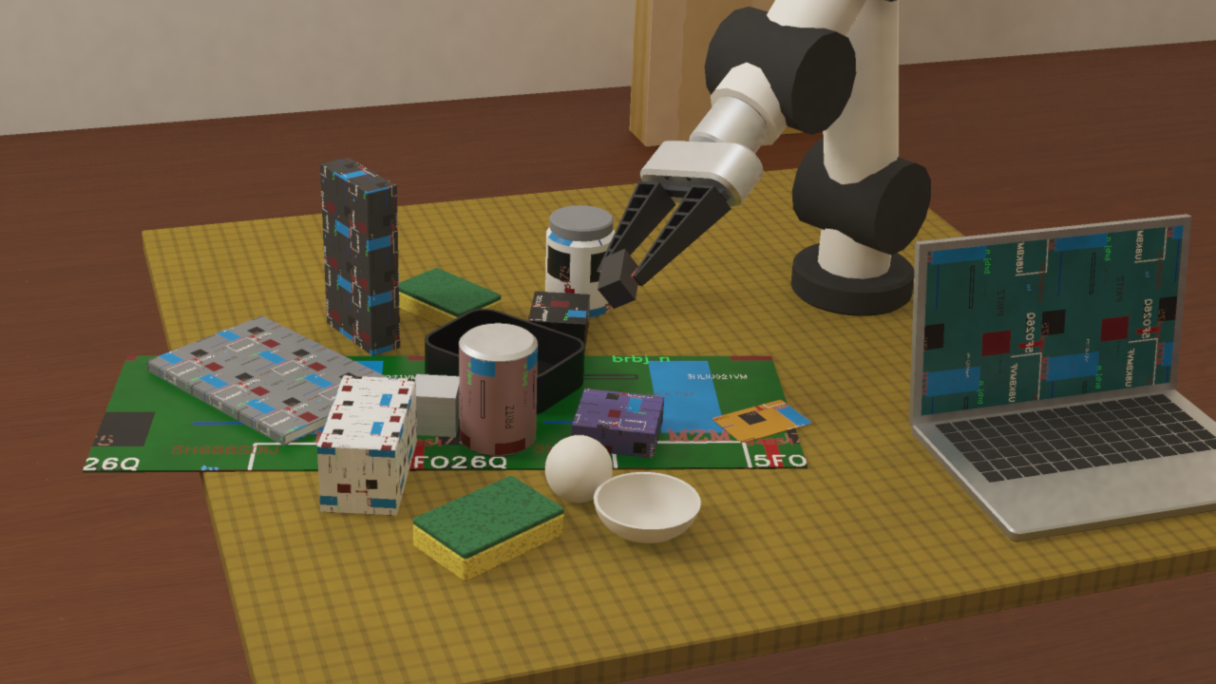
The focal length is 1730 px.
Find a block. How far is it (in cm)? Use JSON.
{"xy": [617, 279], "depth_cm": 167.9}
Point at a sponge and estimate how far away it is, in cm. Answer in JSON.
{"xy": [487, 527], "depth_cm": 150.1}
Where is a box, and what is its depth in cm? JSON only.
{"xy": [368, 446], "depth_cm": 153.4}
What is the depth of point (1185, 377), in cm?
330.6
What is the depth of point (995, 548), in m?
1.552
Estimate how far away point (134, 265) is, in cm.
359.0
